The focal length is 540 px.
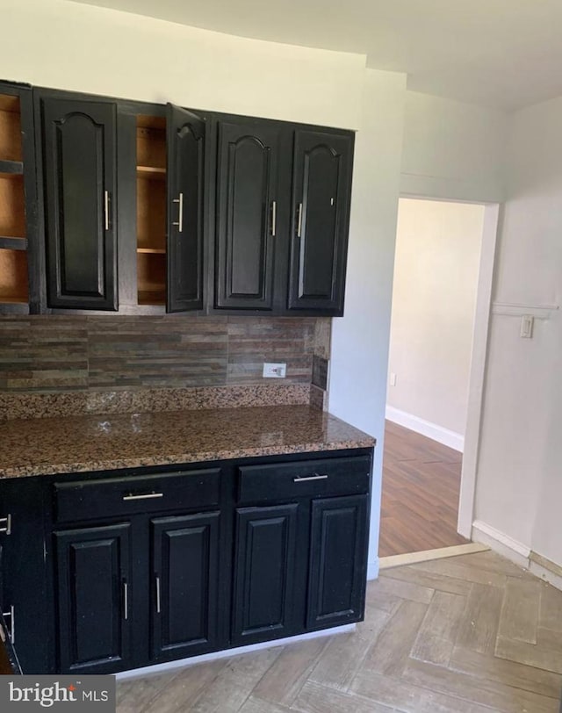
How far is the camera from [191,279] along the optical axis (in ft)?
7.19

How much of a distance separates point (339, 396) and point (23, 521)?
4.84 ft

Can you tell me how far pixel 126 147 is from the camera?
205 centimetres

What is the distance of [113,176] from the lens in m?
2.05

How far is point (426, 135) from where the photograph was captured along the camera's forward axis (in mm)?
2863

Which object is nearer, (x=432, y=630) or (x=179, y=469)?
(x=179, y=469)

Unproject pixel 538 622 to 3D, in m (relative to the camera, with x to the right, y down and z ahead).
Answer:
(1.24, 1.28, 2.58)

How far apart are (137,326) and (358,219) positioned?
115 cm

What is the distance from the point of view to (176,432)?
2.22 metres

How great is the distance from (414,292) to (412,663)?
4.24m

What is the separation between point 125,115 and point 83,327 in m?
0.90

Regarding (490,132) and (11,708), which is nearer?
(11,708)

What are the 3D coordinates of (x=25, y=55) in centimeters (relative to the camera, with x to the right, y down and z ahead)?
(-92, -108, 193)

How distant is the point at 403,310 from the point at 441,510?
2800 millimetres

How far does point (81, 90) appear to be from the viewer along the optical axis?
1996 millimetres

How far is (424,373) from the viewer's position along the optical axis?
5723mm

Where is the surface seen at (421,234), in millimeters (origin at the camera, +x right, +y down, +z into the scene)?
(1508, -1301, 5750)

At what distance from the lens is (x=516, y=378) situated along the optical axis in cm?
307

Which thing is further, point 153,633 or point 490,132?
point 490,132

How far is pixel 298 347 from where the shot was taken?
9.05 ft

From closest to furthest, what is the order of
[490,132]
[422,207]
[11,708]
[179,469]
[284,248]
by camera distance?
[11,708] → [179,469] → [284,248] → [490,132] → [422,207]

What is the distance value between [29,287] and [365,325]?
151 centimetres

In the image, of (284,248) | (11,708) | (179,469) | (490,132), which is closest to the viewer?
(11,708)
